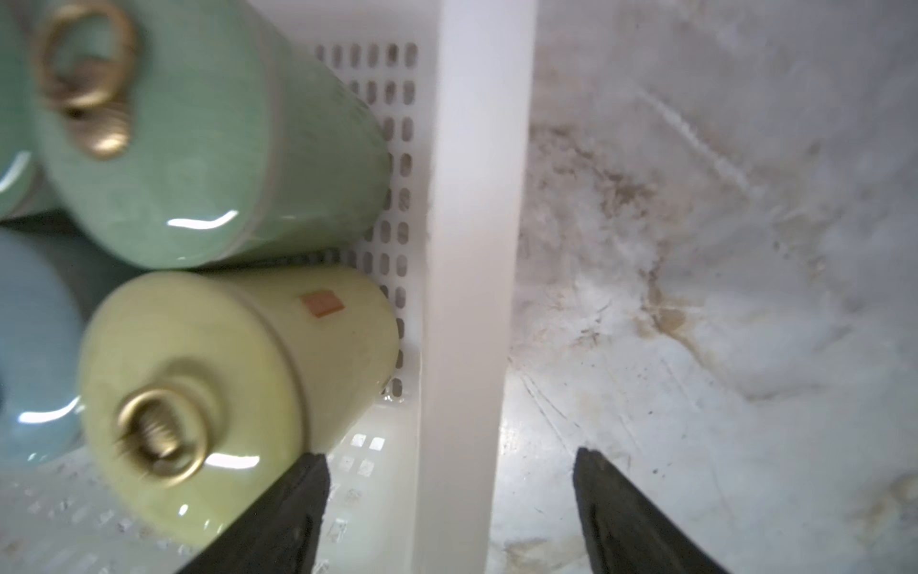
Question: vertical offset of the yellow canister @ column 209, row 397 from the tool axis in the tool frame?
Answer: Offset is 0.028 metres up.

Question: The yellow canister @ column 209, row 397 sideways from the fingers: how far?
Answer: 0.062 metres left, roughly.

Question: Tell me the distance from the viewpoint to the yellow canister @ column 209, row 397.
Answer: The depth is 0.082 metres.

